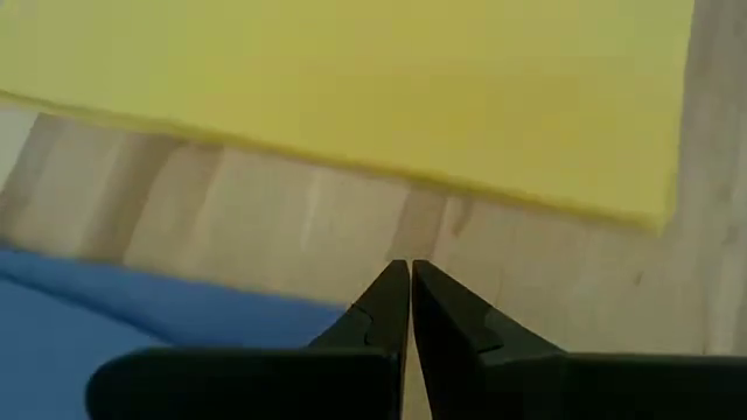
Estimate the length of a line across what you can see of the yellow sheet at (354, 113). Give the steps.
Real span ≈ 26.8 cm
Endpoints: (72, 113), (679, 113)
Span in the image = 679 - 72 = 607 px
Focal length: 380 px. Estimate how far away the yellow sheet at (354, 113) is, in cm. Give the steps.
Distance from the camera = focal length * real span / span in the image = 380 * 26.8 / 607 = 16.8 cm
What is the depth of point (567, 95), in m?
0.155
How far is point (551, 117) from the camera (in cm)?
15.3
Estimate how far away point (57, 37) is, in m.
0.184
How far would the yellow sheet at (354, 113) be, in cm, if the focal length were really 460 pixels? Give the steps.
Distance from the camera = focal length * real span / span in the image = 460 * 26.8 / 607 = 20.3 cm
